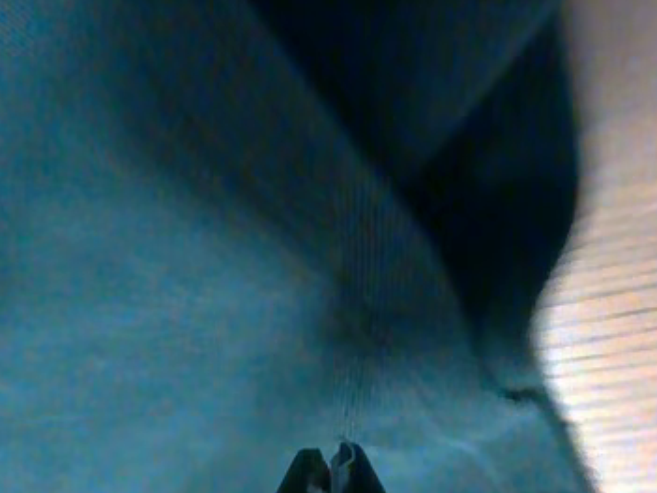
[request] Measure the surface at (656, 447) to the surface at (270, 463), straight line.
[reply] 3.7 in or so.
[request] Depth to the surface at (270, 463), please.
[reply] Roughly 5.9 in.
[request] Compute the norm of the vector from the surface at (276, 14) to the surface at (272, 177).
[reply] Roughly 1.1 in in a straight line.
[request] Give the depth of the surface at (276, 14) relative to the camera.
[reply] Depth: 3.5 in.
[request] What's the distance from my viewpoint to the surface at (656, 447)?
[reply] I'd say 5.6 in.
[request] Find the depth of the surface at (407, 388).
[reply] The camera is 5.2 in from the surface at (407, 388).
[request] Judging from the image, how far is the surface at (407, 388) from the surface at (206, 349)?
[reply] 1.8 in or so.
[request] Looking at this photo, is the surface at (272, 177) farther from the camera than the surface at (206, 349)?
[reply] No
